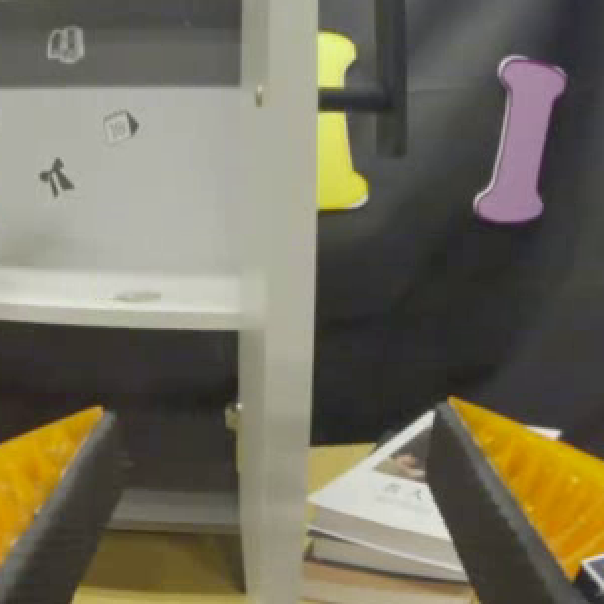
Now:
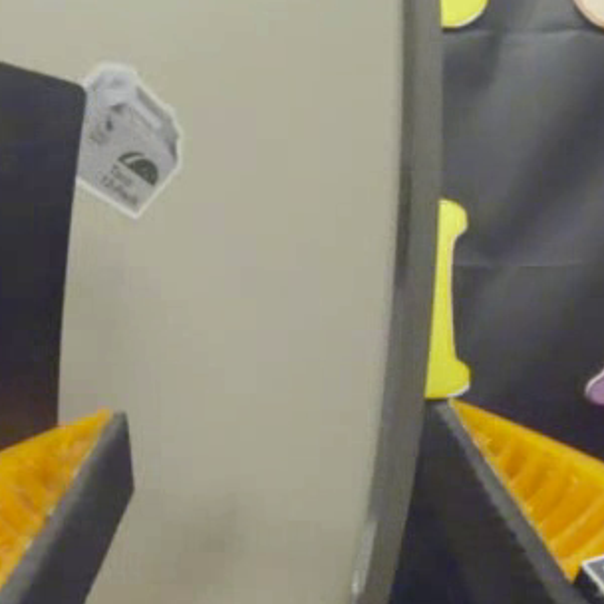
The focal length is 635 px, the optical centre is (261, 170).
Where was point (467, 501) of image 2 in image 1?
on the gripper
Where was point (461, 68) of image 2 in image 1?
out of view
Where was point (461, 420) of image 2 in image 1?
on the gripper
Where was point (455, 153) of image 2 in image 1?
out of view
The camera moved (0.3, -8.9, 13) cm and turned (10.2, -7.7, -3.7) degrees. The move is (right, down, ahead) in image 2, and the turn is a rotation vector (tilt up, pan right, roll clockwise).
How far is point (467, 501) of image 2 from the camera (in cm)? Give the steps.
In image 1: it moves with the camera, so can't triangulate
Depth by eye ≈ 11.3 cm
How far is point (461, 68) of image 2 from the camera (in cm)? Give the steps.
In image 1: out of view, so can't triangulate
Depth by eye ≈ 84.1 cm
